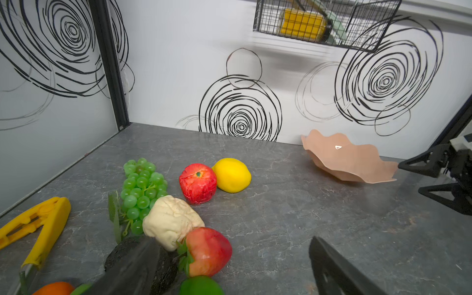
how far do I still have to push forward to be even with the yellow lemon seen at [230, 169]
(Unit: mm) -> 229 mm
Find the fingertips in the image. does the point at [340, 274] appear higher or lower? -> lower
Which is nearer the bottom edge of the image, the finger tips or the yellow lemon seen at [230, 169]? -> the finger tips
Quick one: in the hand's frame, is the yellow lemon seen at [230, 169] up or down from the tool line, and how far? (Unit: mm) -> 99 mm down
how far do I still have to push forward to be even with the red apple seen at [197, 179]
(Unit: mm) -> 176 mm
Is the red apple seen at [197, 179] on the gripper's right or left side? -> left
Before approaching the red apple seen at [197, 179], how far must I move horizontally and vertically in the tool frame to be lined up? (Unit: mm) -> 62 mm left, 85 mm down
